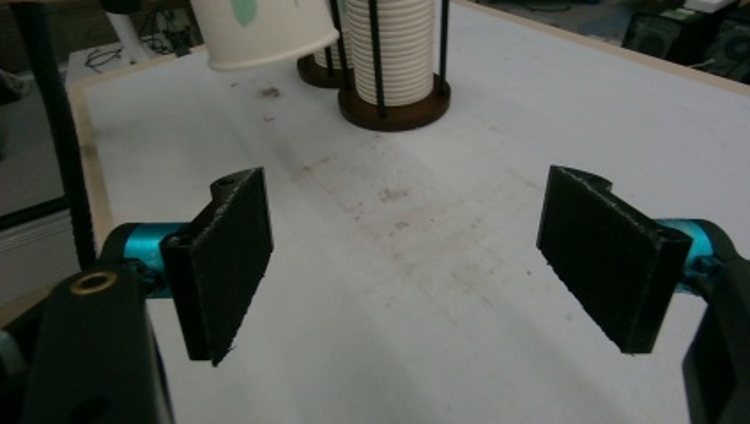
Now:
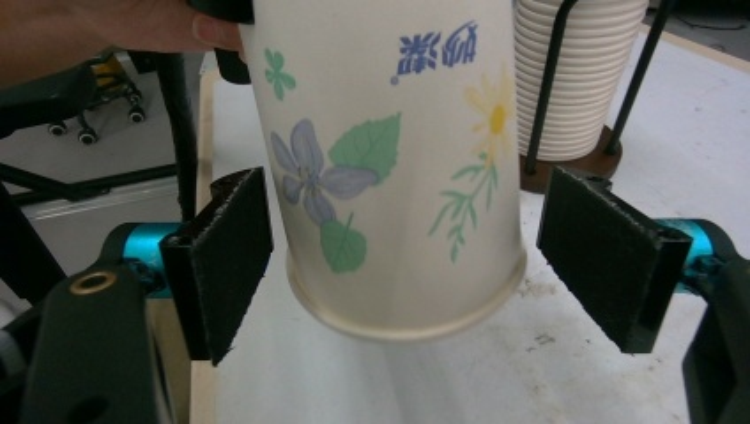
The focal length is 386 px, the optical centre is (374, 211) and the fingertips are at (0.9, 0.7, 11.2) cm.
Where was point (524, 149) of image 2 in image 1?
[375, 99]
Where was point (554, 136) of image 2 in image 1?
[393, 84]
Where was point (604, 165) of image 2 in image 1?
[437, 102]
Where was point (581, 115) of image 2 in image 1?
[411, 64]
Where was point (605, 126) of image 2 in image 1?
[433, 73]
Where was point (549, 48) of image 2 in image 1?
[370, 12]
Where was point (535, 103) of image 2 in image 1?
[370, 58]
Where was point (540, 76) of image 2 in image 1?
[369, 36]
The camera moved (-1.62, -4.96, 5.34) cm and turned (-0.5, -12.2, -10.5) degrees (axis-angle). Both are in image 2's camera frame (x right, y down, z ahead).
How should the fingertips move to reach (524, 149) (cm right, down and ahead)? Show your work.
In image 1: (375, 99)
Lens distortion: small
With the camera's turn undone = (375, 99) rotated by (0.5, 12.2, 10.5) degrees = (480, 102)
Disparity in y = 102 - 149 = -47 px
Pixels from centre = 102 - 211 = -109 px
Depth = (focal length * move down - pixels from centre * move ahead) / disparity = (386 * (-4.96) - (-109) * 5.34) / (-47) = (-1914.56 - (-582.06)) / (-47) = -1332.5 / (-47) = 28.4 cm
Right of the camera = (x - centre x) * depth / focal length = (524 - 374) * 28.4 / 386 = 11.0 cm
Down from the camera = (y - centre y) * depth / focal length = (149 - 211) * 28.4 / 386 = -4.6 cm
Offset = (right, down, depth) - fingertips = (11.0, -4.6, 28.4) - (0.9, 0.7, 11.2) = (10.1, -5.3, 17.2) cm
If I closed now, would that point be between the fingertips? no
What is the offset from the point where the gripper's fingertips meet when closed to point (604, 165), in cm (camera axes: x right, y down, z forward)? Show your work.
In image 1: (437, 102)
Lens distortion: small
With the camera's turn undone = (437, 102) rotated by (0.5, 12.2, 10.5) degrees = (547, 113)
Disparity in x = 547 - 604 = -57 px
Pixels from centre = 547 - 374 = 173 px
Depth = (focal length * move right - pixels from centre * move ahead) / disparity = (386 * (-1.62) - 173 * 5.34) / (-57) = (-625.32 - 923.82) / (-57) = -1549.14 / (-57) = 27.2 cm
Right of the camera = (x - centre x) * depth / focal length = (604 - 374) * 27.2 / 386 = 16.2 cm
Down from the camera = (y - centre y) * depth / focal length = (165 - 211) * 27.2 / 386 = -3.2 cm
Offset = (right, down, depth) - fingertips = (16.2, -3.2, 27.2) - (0.9, 0.7, 11.2) = (15.3, -3.9, 16.0) cm
If I closed now, would that point be between the fingertips? no
